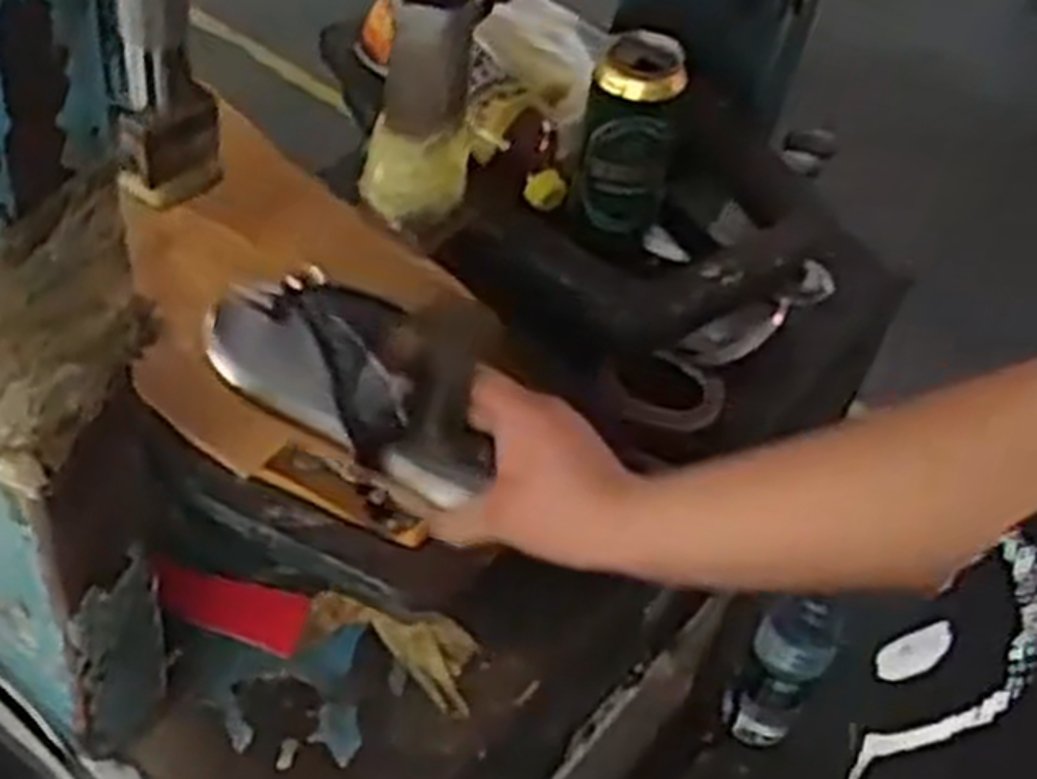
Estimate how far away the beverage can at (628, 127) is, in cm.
94.7
